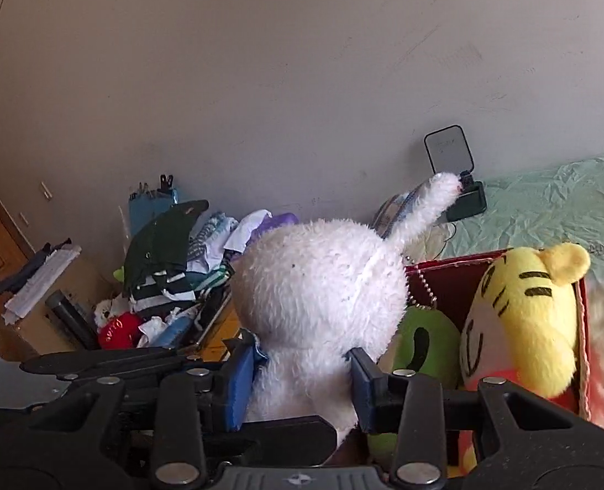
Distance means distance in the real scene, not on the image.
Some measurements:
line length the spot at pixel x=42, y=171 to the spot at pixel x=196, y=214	42 inches
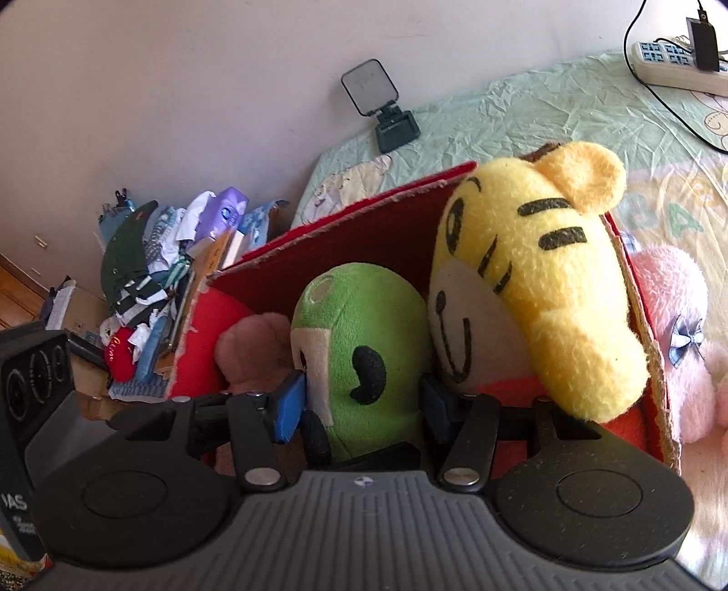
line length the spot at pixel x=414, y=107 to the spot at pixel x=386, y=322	20 inches
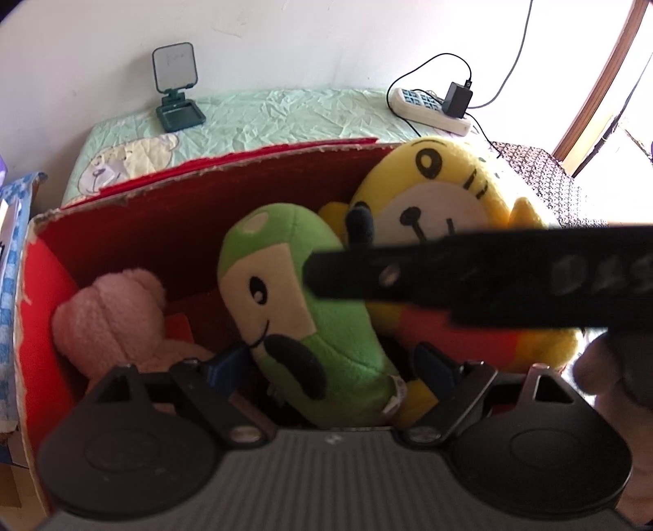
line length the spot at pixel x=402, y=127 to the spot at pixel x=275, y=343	20 inches
